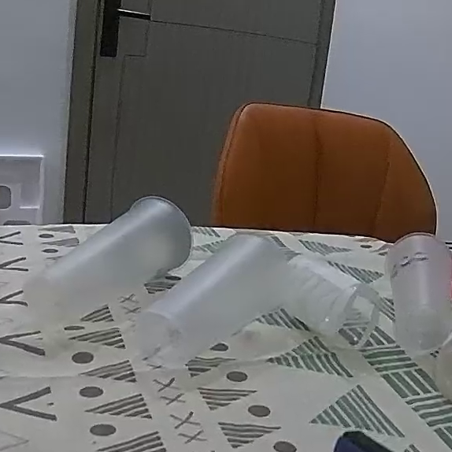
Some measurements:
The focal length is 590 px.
camera-to-frosted white plastic cup seen at (x=238, y=285) distance (cm) ... 51
breadth of the frosted white plastic cup seen at (x=238, y=285) (cm) ... 7
the frosted white plastic cup seen at (x=238, y=285) actual length (cm) ... 17
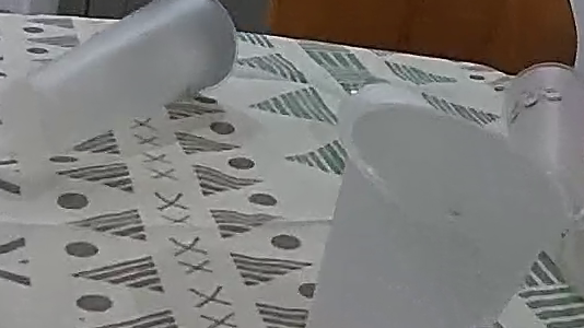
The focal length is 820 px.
camera-to-frosted white plastic cup seen at (x=174, y=48) distance (cm) ... 57
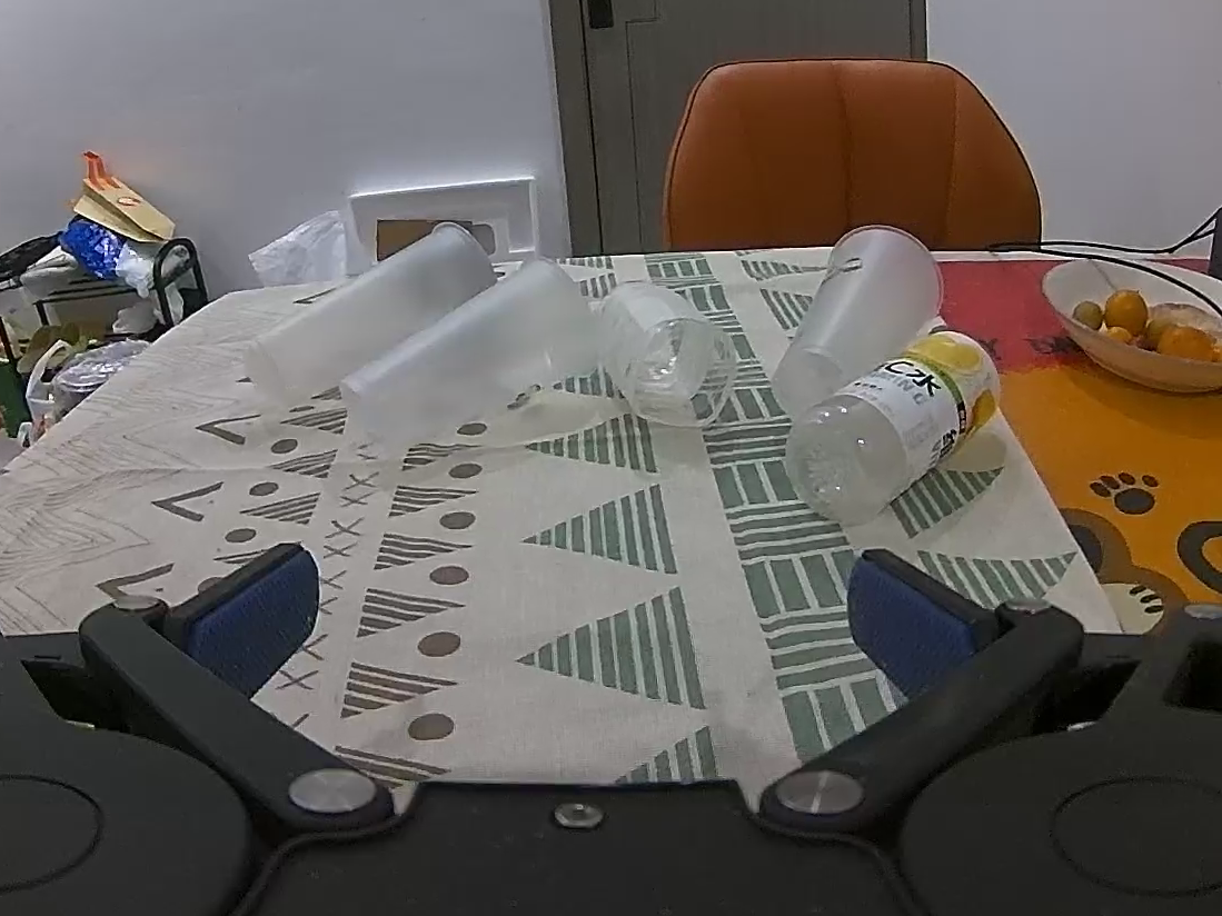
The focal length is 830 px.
camera-to-translucent plastic cup seen at (x=675, y=366) distance (cm) ... 49
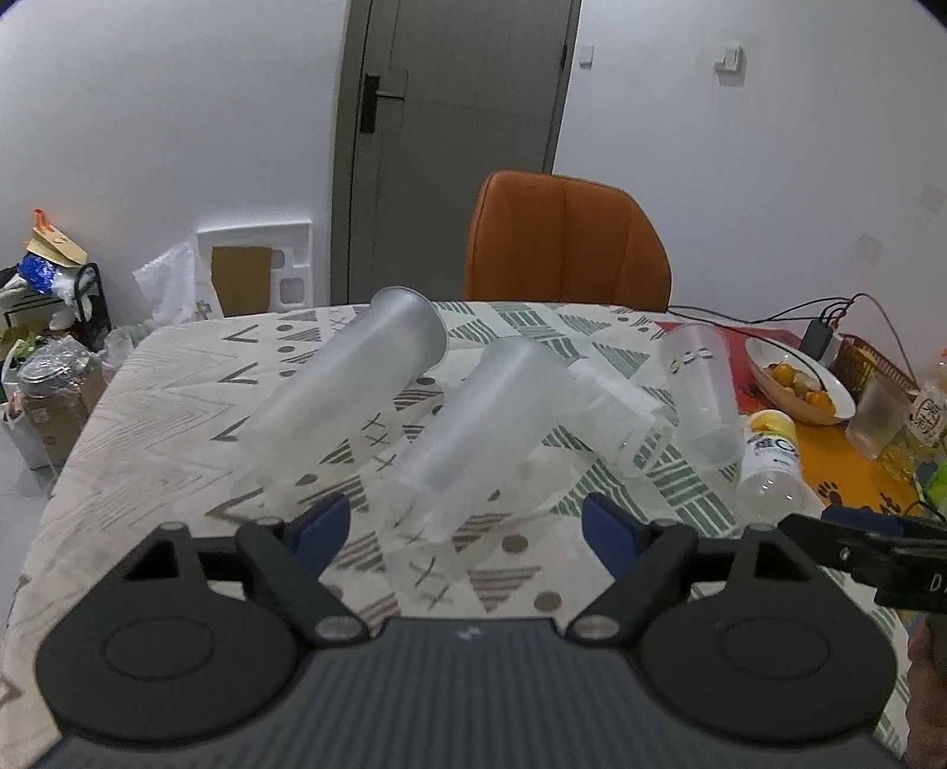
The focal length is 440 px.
camera-to-frosted cup seen at (x=695, y=356) distance (cm) ... 40
